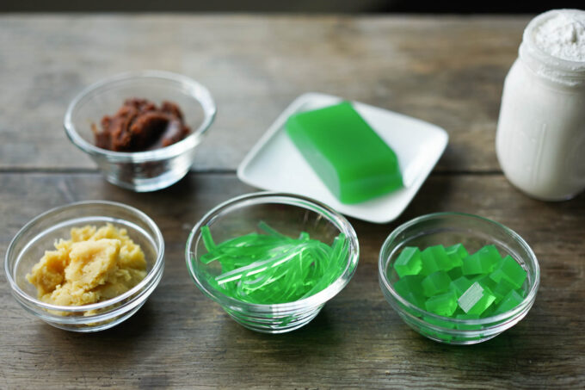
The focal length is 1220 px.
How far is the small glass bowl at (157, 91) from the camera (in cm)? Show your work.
Endpoints: (63, 118), (214, 117)
Actual size ≈ 10.9 cm
Apparent size = √((214 − 63)² + (118 − 117)²) = 151 px
Distance = focal length × actual size / apparent size = 1220 × 10.9 / 151 = 88.1 cm
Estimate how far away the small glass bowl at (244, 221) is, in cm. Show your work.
Endpoints: (184, 257), (359, 257)
Actual size ≈ 11.1 cm
Apparent size = 359 − 184 = 175 px
Distance = focal length × actual size / apparent size = 1220 × 11.1 / 175 = 77.4 cm
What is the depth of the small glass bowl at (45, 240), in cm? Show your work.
Endpoints: (3, 265), (163, 265)
Actual size ≈ 10.1 cm
Apparent size = 163 − 3 = 160 px
Distance = focal length × actual size / apparent size = 1220 × 10.1 / 160 = 77.0 cm
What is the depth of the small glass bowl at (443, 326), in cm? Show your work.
Endpoints: (378, 278), (540, 278)
Actual size ≈ 10.1 cm
Apparent size = 540 − 378 = 162 px
Distance = focal length × actual size / apparent size = 1220 × 10.1 / 162 = 76.1 cm
